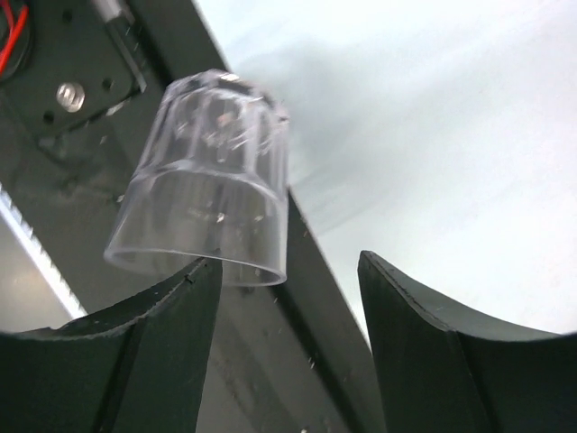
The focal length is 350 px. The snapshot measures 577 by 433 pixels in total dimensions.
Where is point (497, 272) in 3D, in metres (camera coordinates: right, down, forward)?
(0.141, 0.037, 0.241)

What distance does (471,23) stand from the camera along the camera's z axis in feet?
0.690

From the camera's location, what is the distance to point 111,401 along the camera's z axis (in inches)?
2.55

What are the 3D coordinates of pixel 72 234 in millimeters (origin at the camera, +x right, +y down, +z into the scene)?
(-143, 10, 227)

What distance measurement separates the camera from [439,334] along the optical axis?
0.230 feet

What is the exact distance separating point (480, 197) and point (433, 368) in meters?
0.190

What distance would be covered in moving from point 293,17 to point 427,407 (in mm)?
211

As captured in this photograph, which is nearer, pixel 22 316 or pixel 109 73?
pixel 109 73

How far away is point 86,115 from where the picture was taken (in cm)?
21.0

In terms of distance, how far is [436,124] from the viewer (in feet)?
0.727

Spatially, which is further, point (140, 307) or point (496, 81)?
point (496, 81)

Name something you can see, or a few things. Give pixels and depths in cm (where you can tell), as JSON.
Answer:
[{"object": "black strip", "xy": [306, 316], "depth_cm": 24.5}, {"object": "glass", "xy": [207, 171]}]

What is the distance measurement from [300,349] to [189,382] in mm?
154

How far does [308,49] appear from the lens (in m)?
0.212

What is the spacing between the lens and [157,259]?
0.752 feet

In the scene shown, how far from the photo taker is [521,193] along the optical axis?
9.08 inches

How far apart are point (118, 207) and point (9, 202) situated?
6.9 centimetres

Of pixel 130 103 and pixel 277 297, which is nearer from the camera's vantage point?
pixel 130 103
